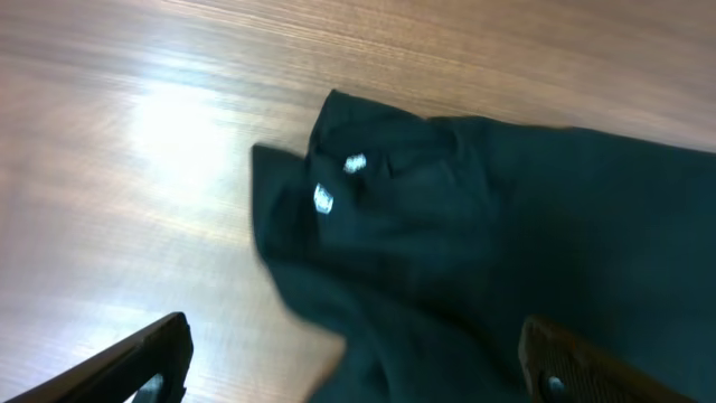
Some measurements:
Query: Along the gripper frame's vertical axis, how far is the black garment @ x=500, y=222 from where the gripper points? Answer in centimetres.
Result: down by 8.8
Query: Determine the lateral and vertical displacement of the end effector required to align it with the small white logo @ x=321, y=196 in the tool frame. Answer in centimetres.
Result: left by 3.0, down by 5.4
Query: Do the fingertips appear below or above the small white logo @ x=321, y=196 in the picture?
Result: below
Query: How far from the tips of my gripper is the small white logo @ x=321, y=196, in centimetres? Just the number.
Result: 20.7
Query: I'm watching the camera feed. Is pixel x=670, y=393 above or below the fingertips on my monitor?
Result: below
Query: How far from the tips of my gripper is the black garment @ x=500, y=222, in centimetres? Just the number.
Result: 26.6
